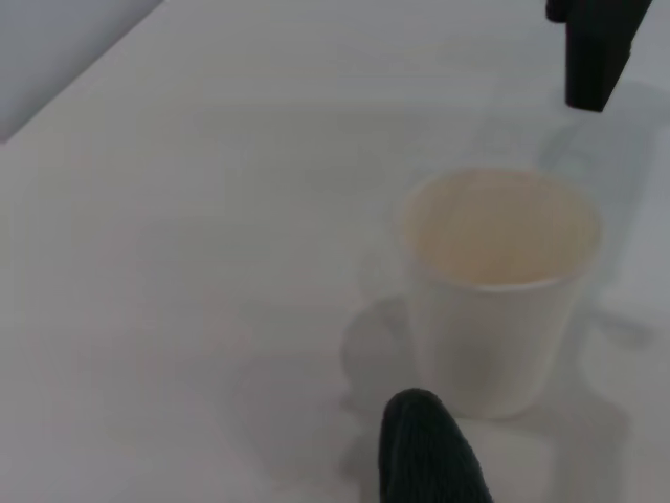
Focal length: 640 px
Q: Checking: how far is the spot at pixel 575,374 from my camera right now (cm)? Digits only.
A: 27.0
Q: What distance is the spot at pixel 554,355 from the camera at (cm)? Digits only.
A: 27.9
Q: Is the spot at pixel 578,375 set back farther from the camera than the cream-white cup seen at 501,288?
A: yep
